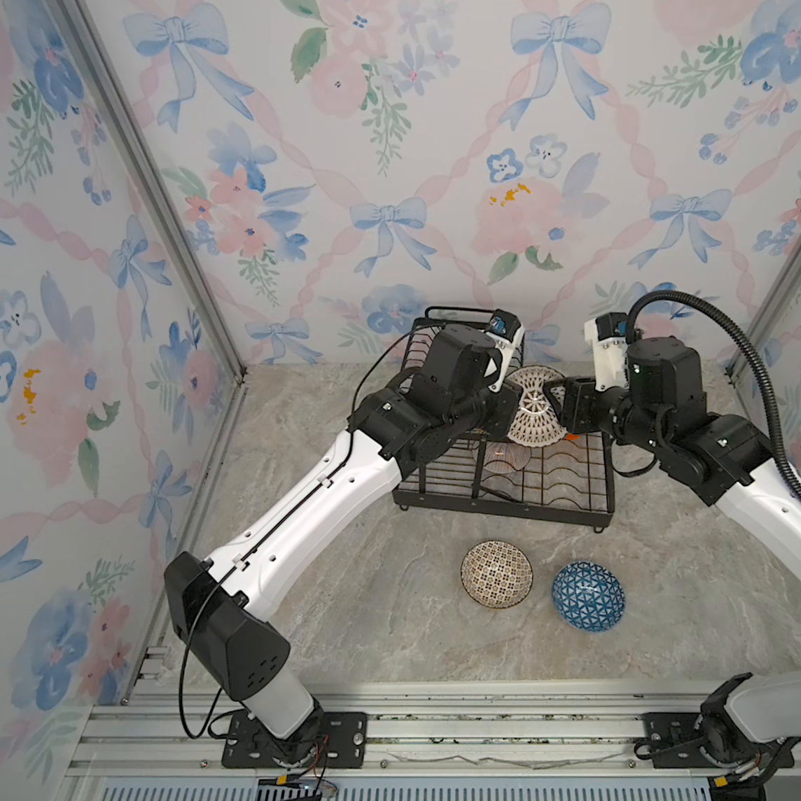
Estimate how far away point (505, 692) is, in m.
0.817
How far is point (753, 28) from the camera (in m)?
0.762
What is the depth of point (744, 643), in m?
0.844
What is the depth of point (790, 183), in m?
0.932
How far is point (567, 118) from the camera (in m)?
0.859
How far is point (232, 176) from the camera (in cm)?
91.6
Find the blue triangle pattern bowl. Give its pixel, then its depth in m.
(587, 594), 0.883 m
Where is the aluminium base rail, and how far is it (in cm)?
(378, 753), 74.4 cm
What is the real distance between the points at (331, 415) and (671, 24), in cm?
89.6
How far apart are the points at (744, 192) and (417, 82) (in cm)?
60.6
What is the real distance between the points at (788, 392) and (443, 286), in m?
0.753
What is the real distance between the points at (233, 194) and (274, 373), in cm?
41.4
